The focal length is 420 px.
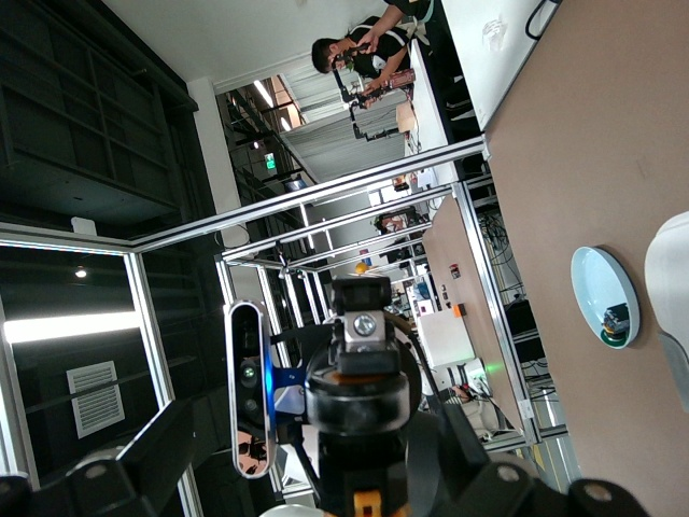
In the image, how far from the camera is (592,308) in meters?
0.765

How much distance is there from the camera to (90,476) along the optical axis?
102 mm

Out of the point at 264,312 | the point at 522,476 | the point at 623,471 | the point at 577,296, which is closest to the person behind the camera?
the point at 522,476

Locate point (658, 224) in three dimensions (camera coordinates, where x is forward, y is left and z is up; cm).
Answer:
(54.6, -41.2, 4.7)

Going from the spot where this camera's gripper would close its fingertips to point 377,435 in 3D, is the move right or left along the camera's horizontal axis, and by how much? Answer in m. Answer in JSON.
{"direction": "right", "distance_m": 0.021}

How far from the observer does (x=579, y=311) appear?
2.860 ft

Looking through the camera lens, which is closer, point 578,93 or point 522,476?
point 522,476

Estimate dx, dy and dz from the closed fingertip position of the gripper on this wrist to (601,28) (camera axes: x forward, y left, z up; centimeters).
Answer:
(39.1, -35.2, 37.1)

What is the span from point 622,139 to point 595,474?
0.883 metres

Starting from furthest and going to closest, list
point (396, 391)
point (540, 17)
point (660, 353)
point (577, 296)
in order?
point (577, 296) → point (540, 17) → point (660, 353) → point (396, 391)

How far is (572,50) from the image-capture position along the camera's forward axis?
25.12 inches

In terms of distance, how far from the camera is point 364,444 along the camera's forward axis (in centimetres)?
14.8

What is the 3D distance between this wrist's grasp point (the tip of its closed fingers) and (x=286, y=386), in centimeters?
14.6

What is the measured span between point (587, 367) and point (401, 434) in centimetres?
92.8

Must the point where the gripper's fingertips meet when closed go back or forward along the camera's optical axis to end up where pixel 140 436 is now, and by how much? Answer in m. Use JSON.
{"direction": "back", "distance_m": 0.042}

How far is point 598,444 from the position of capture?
0.968 m

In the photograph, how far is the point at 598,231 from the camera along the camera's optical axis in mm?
706

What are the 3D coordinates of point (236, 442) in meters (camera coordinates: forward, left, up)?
(0.279, 0.075, -0.123)

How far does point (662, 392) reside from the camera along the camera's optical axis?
2.111 feet

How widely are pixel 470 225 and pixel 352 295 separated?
5.751 ft

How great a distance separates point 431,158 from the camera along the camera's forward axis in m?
1.266

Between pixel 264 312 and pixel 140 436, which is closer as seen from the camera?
pixel 140 436

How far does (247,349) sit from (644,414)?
0.753 metres

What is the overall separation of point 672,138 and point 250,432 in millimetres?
552

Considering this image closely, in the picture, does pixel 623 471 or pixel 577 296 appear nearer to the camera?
pixel 577 296

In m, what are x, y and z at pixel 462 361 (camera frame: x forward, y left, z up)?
(2.713, -0.752, -0.660)

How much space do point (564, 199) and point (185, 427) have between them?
83.0cm
